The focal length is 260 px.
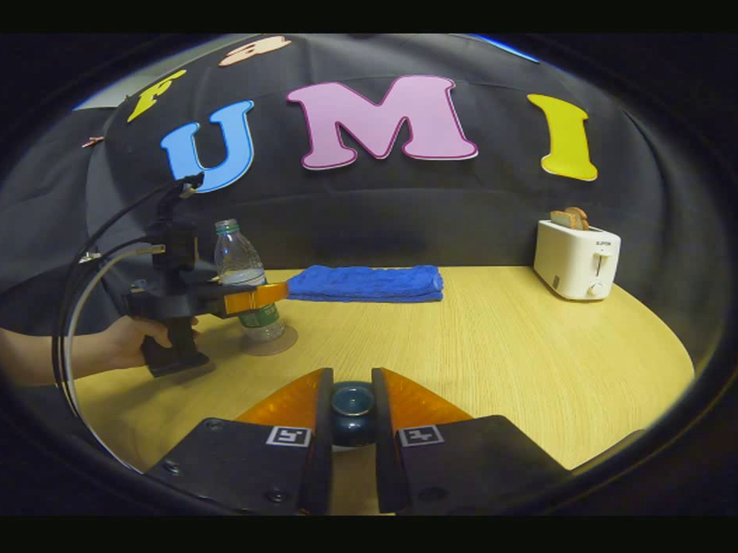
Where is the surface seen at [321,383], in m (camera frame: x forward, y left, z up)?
(0.120, 0.024, -0.064)

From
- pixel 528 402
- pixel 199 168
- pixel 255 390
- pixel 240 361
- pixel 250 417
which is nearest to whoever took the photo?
pixel 250 417

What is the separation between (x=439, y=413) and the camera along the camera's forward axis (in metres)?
0.09

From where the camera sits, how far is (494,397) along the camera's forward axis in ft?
0.76

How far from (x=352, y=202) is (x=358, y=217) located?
4.5 cm

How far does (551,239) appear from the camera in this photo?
458mm

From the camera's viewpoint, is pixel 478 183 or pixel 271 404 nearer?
pixel 271 404

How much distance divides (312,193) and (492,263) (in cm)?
50.8

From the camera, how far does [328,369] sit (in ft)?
0.45

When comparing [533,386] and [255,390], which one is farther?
[255,390]

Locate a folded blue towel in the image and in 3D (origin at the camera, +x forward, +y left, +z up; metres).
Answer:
(366, 282), at (0.546, 0.006, -0.015)

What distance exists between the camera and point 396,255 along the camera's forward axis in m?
0.64

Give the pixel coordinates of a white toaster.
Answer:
(576, 259)

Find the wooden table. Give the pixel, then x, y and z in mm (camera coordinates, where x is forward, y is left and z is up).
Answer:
[515,362], at (281, -200, -130)

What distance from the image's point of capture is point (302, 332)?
1.339ft

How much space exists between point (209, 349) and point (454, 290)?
1.644ft

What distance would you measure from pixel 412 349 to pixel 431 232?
361 millimetres

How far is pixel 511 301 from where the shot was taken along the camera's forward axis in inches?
17.41

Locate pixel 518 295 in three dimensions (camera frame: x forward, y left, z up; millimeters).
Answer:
(464, -316, -42)

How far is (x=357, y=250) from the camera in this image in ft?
2.12
